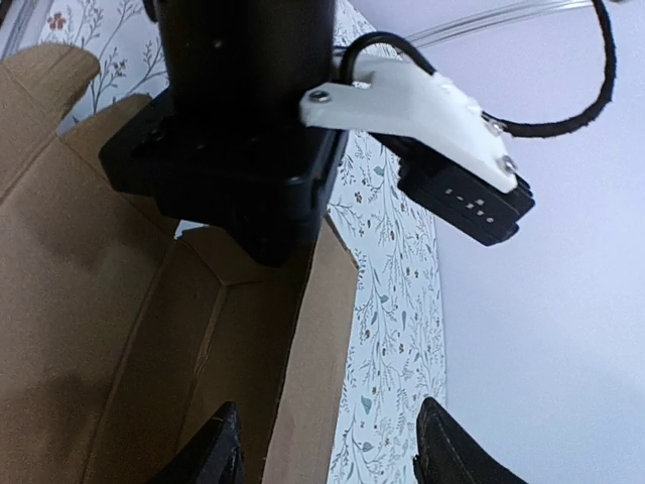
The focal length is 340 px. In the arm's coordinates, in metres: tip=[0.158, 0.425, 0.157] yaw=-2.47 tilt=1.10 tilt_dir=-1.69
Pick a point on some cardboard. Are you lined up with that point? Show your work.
Cardboard: at (135, 328)
Where the gripper would land if it went straight down: (146, 371)
Gap right in the image ~ -0.008 m
Gap up in the image ~ 0.024 m
Image right, in the arm's axes = (cos(yaw), sin(yaw)) = (cos(-2.47), sin(-2.47)) = (-0.783, -0.622)
Image up, in the arm's axes = (-sin(yaw), cos(yaw)) = (0.622, -0.783)
Move = gap right * image right + gap up * image up = -0.008 * (-0.783, -0.622) + 0.024 * (0.622, -0.783) = (0.021, -0.014) m
Goal = tip + move = (0.158, 0.425) + (0.021, -0.014) = (0.179, 0.411) m
Length of the move = sqrt(0.021**2 + (-0.014)**2) = 0.025 m
Lined up (within 0.02 m)? 0.025 >= 0.02, so no
